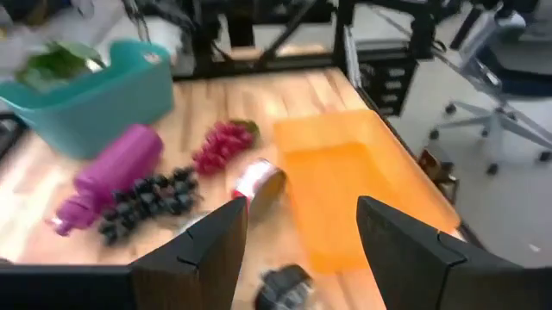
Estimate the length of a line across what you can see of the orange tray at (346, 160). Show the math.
Physical size ≈ 19.4 cm
Opposite edges: (291, 206), (413, 159)
Size in the image = sqrt((413 - 291)^2 + (206 - 159)^2) = 131 px
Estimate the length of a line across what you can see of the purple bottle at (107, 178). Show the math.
Physical size ≈ 19.3 cm
Opposite edges: (55, 226), (157, 134)
Size in the image = sqrt((157 - 55)^2 + (226 - 134)^2) = 137 px
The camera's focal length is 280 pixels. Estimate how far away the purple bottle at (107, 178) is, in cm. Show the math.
Depth = focal length * physical size / size in the image = 280 * 19.3 / 137 = 39.4 cm
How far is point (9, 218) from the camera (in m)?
0.421
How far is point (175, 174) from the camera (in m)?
0.430
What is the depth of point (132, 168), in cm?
42.6
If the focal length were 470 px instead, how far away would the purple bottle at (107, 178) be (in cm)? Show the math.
Depth = focal length * physical size / size in the image = 470 * 19.3 / 137 = 66.2 cm
